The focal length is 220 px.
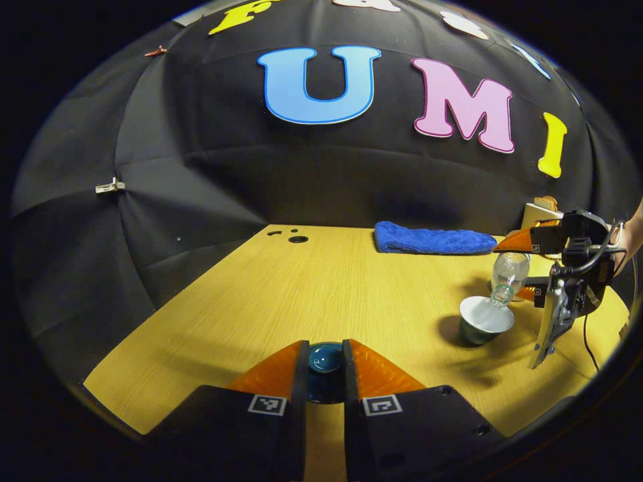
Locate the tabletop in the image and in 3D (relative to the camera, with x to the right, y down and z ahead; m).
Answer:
(321, 288), at (-0.001, 0.093, 0.362)

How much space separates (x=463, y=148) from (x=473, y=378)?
0.616 meters

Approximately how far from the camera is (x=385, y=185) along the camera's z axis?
0.570m

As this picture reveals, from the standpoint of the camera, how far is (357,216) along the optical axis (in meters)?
0.645

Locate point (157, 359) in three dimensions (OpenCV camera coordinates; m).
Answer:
(-0.202, 0.162, 0.165)

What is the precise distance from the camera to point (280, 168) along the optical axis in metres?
0.583

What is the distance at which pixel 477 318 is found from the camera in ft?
0.714

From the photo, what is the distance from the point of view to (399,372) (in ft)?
0.284

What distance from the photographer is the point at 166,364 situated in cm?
16.2

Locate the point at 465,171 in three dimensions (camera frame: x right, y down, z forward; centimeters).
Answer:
(42.1, -23.8, 49.6)

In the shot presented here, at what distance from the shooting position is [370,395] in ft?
0.226

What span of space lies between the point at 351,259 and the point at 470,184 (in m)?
0.456

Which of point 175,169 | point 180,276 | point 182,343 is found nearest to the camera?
point 182,343

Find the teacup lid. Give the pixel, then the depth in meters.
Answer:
(325,358), 0.116 meters

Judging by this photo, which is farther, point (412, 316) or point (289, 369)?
point (412, 316)

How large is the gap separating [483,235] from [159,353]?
0.757 m

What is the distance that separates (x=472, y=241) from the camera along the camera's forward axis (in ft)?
1.583

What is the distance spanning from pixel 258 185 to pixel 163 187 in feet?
1.089

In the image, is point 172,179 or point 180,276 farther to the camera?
point 180,276
